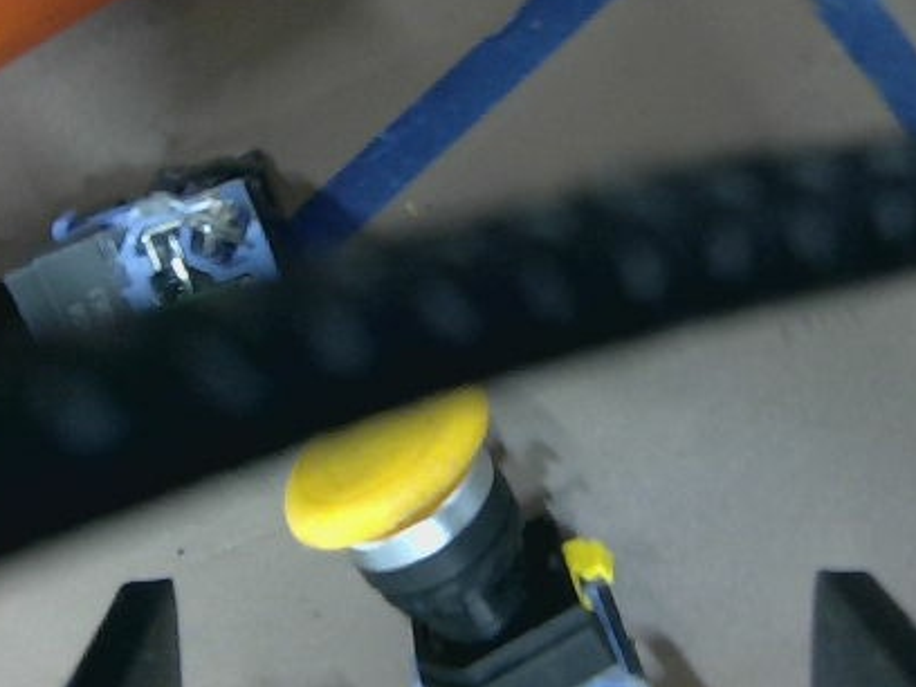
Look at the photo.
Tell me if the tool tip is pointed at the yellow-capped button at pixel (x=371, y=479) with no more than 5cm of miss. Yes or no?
Yes

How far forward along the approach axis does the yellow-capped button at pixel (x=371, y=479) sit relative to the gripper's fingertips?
Around 0.7cm forward.

